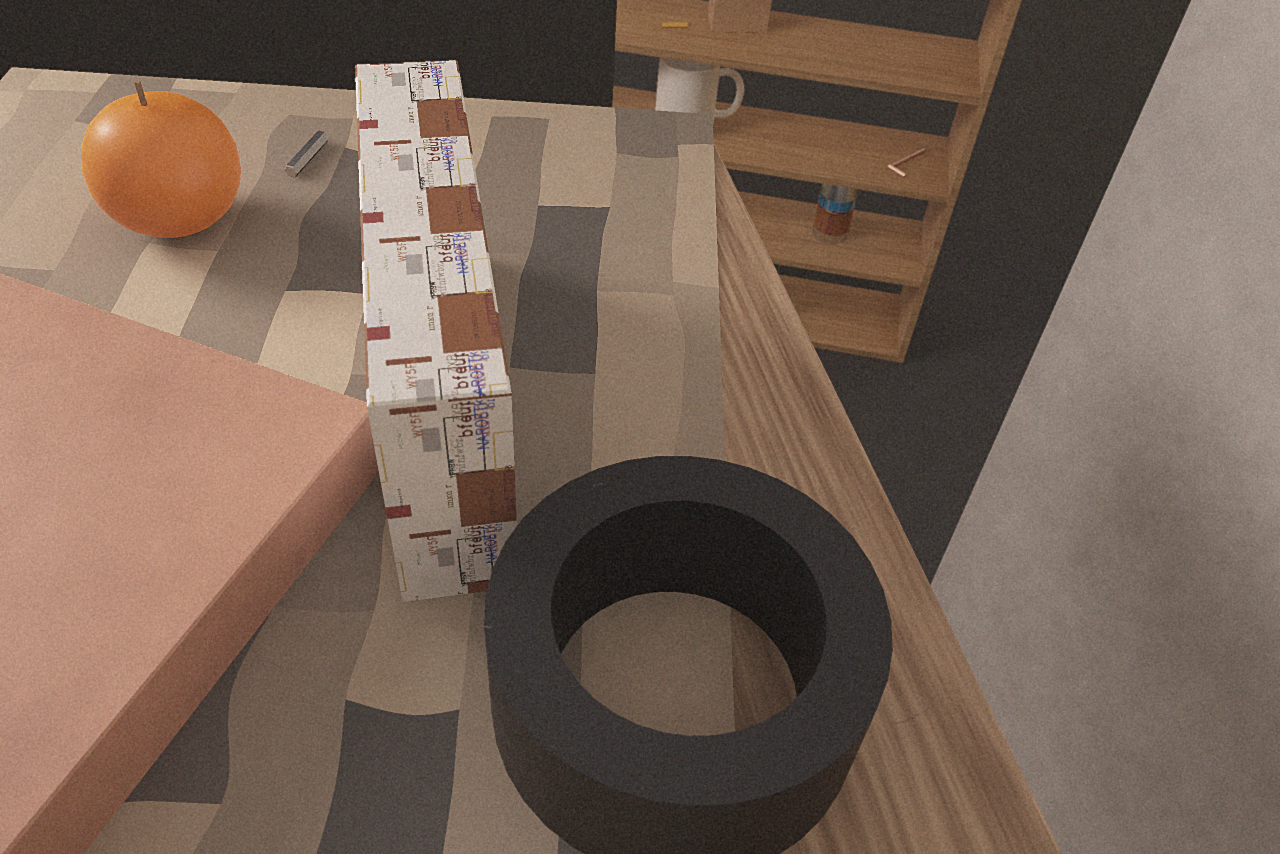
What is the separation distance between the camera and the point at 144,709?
0.957 ft

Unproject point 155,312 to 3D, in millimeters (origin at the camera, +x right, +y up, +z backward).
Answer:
(-196, 46, -434)

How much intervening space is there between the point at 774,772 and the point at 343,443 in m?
0.176

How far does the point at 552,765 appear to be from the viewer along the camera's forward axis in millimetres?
269

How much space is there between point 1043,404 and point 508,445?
1.814ft

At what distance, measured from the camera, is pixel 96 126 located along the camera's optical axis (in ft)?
1.413

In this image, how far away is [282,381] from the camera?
0.369 meters

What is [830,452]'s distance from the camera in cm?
40.4

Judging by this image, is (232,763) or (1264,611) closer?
(232,763)

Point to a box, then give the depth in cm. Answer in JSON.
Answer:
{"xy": [432, 332], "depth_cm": 30.0}

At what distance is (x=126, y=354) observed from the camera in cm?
37.3

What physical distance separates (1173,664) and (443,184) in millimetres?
539

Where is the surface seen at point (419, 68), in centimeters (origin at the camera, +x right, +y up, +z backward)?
(-8.2, 13.3, -39.7)

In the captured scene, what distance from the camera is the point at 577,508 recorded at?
316 millimetres

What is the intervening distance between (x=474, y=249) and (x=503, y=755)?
0.150 meters

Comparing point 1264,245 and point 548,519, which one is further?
point 1264,245

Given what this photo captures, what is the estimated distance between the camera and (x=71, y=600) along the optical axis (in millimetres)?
305

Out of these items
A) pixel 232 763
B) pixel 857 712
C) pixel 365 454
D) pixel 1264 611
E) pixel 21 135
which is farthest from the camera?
pixel 1264 611
